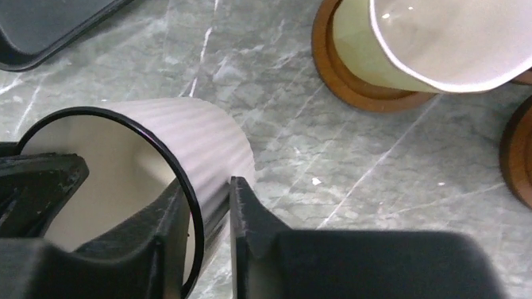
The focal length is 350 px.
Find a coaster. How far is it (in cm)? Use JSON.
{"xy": [530, 129], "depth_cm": 24.9}
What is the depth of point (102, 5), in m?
0.27
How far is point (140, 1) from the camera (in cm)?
27.3
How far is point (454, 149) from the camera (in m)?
0.27
